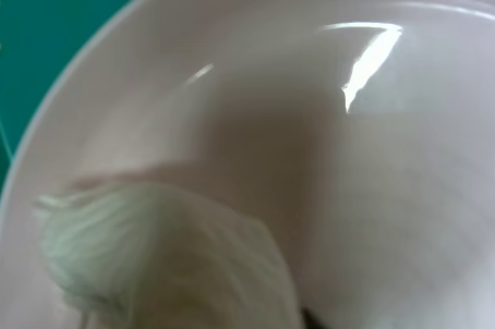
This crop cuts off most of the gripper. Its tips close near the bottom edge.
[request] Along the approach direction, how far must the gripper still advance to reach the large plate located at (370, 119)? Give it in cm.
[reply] 1.4 cm
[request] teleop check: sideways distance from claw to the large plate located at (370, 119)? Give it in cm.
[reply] Right 3.4 cm
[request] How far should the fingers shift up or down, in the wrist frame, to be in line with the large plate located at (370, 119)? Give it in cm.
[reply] Up 5.2 cm
